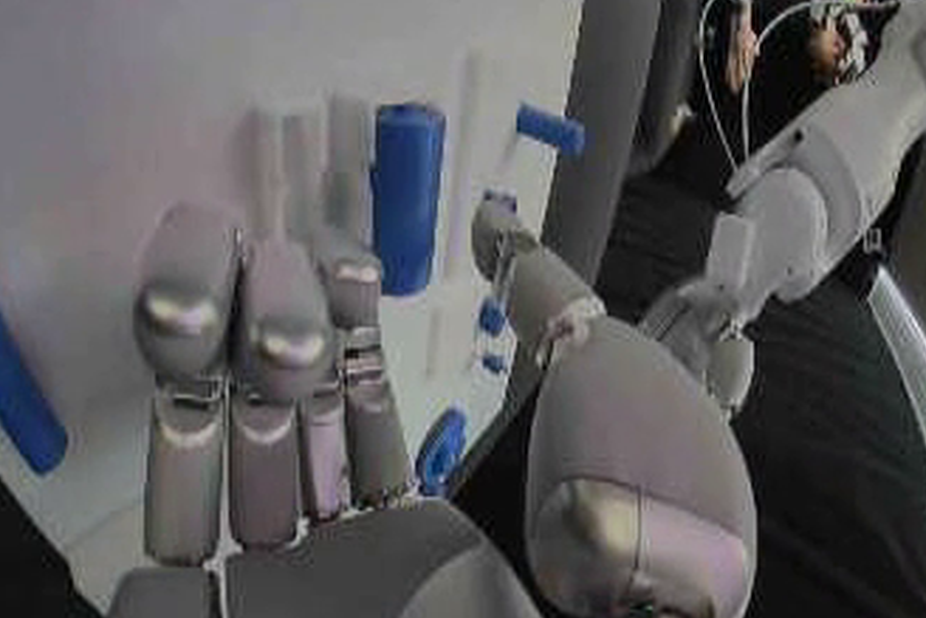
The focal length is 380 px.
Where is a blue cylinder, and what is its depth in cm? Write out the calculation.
Position in the image: (407, 193)
Edges: (374, 197), (439, 202)
Apparent size = √((439 − 374)² + (202 − 197)²) = 65 px
True size ≈ 2.5 cm
Distance from the camera = focal length × true size ÷ apparent size = 380 × 2.5 ÷ 65 = 14.6 cm
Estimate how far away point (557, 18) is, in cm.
23.6
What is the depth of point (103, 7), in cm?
6.7
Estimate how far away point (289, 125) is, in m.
0.12
